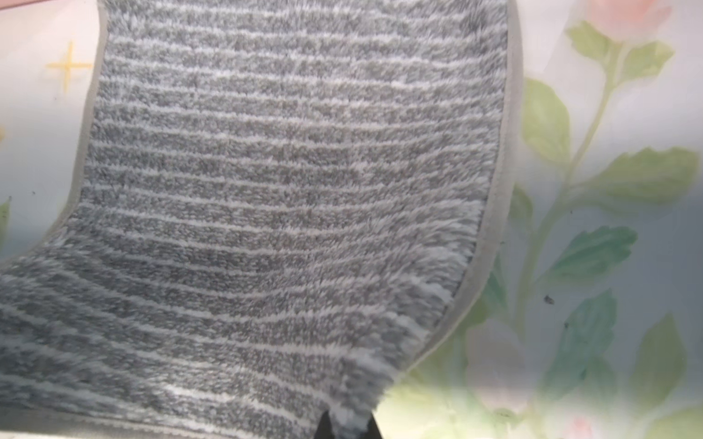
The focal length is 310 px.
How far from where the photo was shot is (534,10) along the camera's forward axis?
18.4 cm

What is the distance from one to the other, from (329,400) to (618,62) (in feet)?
0.708

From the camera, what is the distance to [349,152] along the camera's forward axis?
161mm

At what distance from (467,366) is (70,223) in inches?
8.99

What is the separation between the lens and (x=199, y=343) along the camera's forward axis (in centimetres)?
14.7

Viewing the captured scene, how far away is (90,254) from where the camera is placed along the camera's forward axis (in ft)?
0.518

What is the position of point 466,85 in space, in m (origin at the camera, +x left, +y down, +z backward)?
(-0.058, -0.062, -0.164)

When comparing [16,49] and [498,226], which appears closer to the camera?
[498,226]

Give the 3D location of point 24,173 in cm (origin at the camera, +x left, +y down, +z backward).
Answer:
(21.3, -2.8, -19.2)

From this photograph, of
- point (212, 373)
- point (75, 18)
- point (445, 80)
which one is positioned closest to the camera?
point (212, 373)

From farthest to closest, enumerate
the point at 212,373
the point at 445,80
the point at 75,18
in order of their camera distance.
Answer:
the point at 75,18 → the point at 445,80 → the point at 212,373

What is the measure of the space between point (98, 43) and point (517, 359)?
0.308m

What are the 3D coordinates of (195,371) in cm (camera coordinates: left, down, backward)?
(7.8, 7.1, -14.5)

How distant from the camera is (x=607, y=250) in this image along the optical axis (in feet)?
0.541

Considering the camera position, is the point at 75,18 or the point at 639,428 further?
the point at 75,18

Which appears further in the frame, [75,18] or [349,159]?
[75,18]

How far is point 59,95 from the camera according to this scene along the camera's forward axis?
0.647 ft

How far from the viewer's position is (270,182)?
160mm

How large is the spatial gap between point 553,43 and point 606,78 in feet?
0.106

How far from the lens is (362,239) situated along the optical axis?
0.493 feet

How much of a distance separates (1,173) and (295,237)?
8.20 inches

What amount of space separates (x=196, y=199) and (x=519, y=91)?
181 mm

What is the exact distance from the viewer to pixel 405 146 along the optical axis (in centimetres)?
16.0
